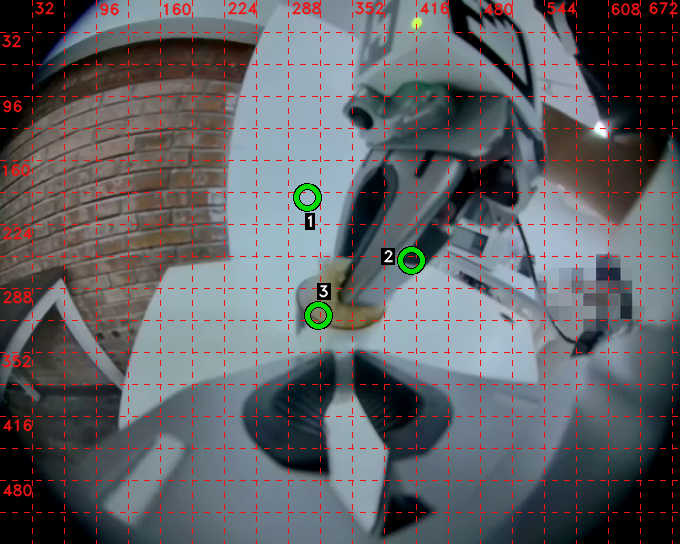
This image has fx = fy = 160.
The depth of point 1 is 38 centimetres.
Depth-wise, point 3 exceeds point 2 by 4 centimetres.
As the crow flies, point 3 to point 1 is 36 centimetres.
